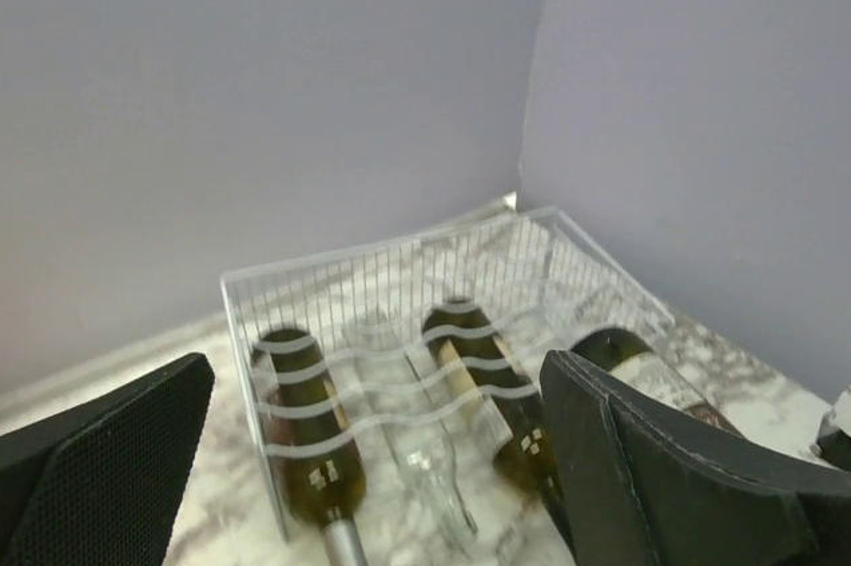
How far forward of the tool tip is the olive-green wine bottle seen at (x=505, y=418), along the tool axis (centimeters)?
Roughly 16.1 cm ahead of the tips.

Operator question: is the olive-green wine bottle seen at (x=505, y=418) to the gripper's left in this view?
No.

